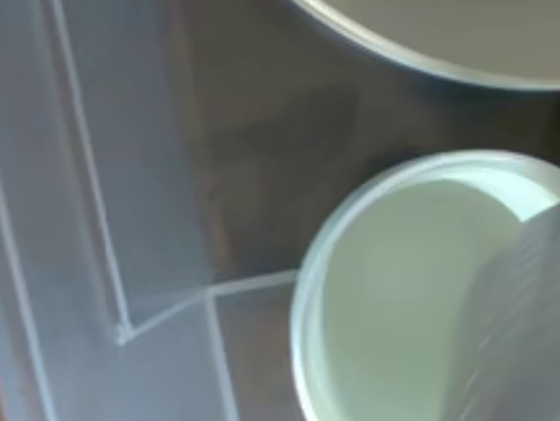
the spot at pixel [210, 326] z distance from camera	11.1 in
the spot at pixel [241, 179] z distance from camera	10.9 in
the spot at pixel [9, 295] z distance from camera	5.9 in
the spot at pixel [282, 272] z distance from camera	11.0 in
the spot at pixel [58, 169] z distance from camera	6.9 in
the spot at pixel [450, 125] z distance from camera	10.8 in
